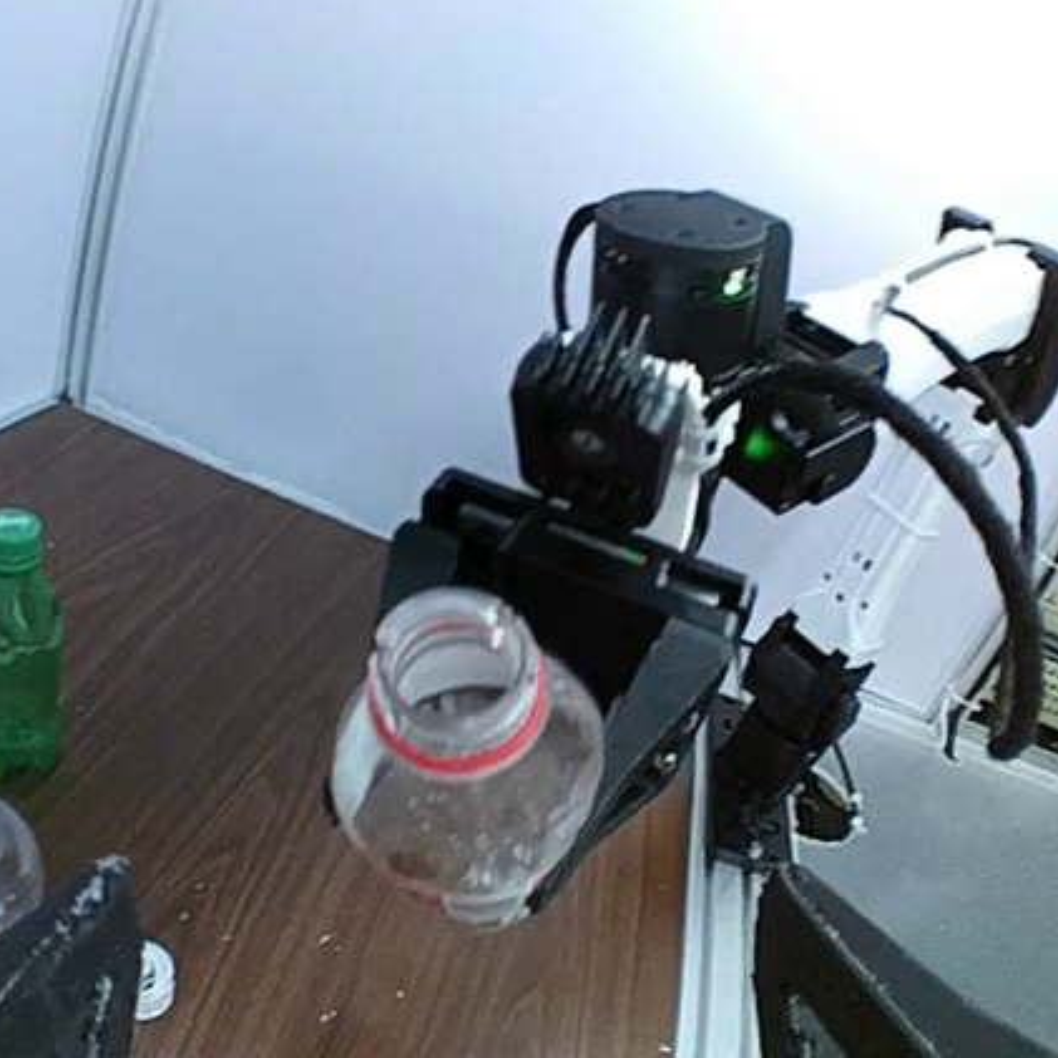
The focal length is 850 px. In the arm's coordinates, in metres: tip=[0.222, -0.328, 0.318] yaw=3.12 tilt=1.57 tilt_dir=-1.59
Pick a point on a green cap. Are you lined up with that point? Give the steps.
Green cap: pixel (13, 531)
Spot straight below the gripper: below the image
Gap right in the image ≈ -0.177 m
Gap up in the image ≈ 0.263 m
Image right, in the arm's axes = (cos(yaw), sin(yaw)) = (cos(3.12), sin(3.12)) = (-1.000, 0.022)
Image up, in the arm's axes = (-sin(yaw), cos(yaw)) = (-0.022, -1.000)
Move = gap right × image right + gap up × image up = -0.177 × (-1.000, 0.022) + 0.263 × (-0.022, -1.000) = (0.171, -0.267) m
Target = tip + move = (0.222, -0.328) + (0.171, -0.267) = (0.393, -0.595) m
Distance to move = √(0.171² + (-0.267)²) = 0.317 m
Lined up (within 0.02 m)? 0.317 ≥ 0.02, so no
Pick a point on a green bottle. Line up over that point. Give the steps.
Green bottle: pixel (8, 667)
Spot straight below the gripper: below the image
Gap right in the image ≈ -0.171 m
Gap up in the image ≈ 0.244 m
Image right, in the arm's axes = (cos(yaw), sin(yaw)) = (cos(3.12), sin(3.12)) = (-1.000, 0.022)
Image up, in the arm's axes = (-sin(yaw), cos(yaw)) = (-0.022, -1.000)
Move = gap right × image right + gap up × image up = -0.171 × (-1.000, 0.022) + 0.244 × (-0.022, -1.000) = (0.166, -0.248) m
Target = tip + move = (0.222, -0.328) + (0.166, -0.248) = (0.388, -0.576) m
Distance to move = √(0.166² + (-0.248)²) = 0.298 m
Lined up before the move (within 0.02 m)? 0.298 ≥ 0.02, so no
